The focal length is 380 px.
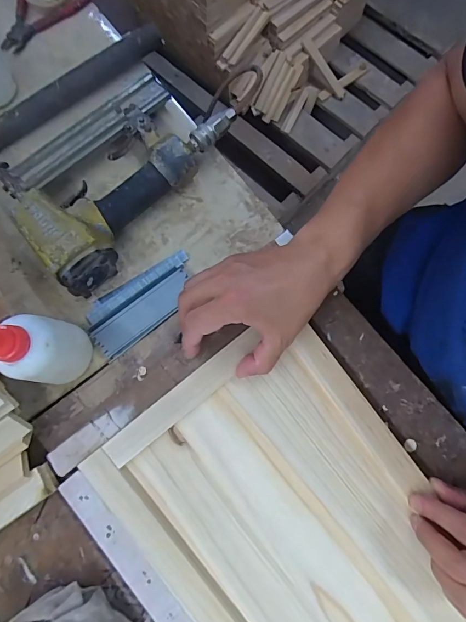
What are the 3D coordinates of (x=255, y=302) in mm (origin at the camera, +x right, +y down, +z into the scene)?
(19, -7, 317)

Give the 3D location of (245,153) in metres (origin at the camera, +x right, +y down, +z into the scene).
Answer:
(0.036, -0.451, 1.088)

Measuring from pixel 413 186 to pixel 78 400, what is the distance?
0.39 meters

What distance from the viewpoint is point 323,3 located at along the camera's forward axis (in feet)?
3.44

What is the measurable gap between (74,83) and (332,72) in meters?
0.97

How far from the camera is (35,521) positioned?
14.49 inches

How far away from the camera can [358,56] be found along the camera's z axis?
3.865ft

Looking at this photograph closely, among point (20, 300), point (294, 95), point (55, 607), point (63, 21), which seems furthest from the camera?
point (294, 95)

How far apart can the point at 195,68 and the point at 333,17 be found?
420 millimetres

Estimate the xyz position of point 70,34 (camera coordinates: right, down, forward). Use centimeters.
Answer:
(-20.1, -34.3, 47.2)

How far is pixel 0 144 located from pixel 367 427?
507mm

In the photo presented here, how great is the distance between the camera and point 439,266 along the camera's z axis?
419mm

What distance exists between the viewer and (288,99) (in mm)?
1110

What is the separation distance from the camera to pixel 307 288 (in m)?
0.33

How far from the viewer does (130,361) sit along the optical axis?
39.9 centimetres

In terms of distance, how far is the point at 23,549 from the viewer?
363 mm

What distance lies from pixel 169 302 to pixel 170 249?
0.218ft

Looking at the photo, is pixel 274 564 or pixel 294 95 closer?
pixel 274 564

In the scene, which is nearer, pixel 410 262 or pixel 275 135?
pixel 410 262

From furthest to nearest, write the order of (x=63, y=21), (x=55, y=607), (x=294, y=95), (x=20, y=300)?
(x=294, y=95) → (x=63, y=21) → (x=20, y=300) → (x=55, y=607)

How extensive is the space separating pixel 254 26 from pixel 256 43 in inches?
1.48

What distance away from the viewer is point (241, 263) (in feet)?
1.10
